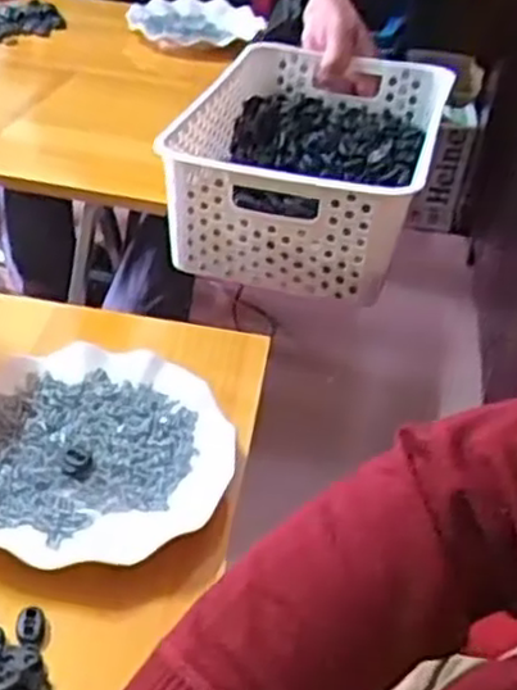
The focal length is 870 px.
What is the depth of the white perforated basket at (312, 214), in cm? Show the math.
Opposite edges: (152, 148), (433, 148)
True span ≈ 25.3 cm
Span in the image = 433 − 152 = 281 px
Distance = focal length × true span ÷ span in the image = 870 × 25.3 ÷ 281 = 78.3 cm
